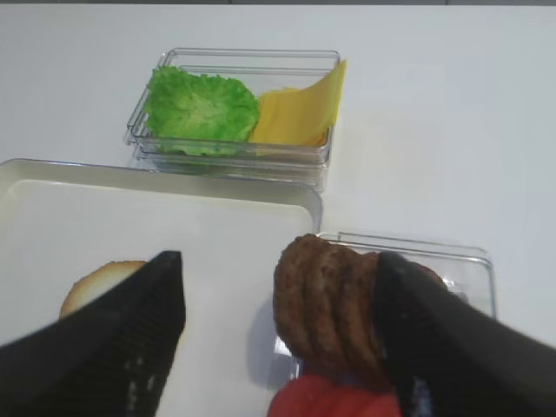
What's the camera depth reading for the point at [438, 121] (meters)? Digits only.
0.46
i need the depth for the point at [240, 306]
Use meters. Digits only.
0.36
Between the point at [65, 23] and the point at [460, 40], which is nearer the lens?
point at [460, 40]
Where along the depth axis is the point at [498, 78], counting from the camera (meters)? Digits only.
0.49
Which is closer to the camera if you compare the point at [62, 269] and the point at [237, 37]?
point at [62, 269]
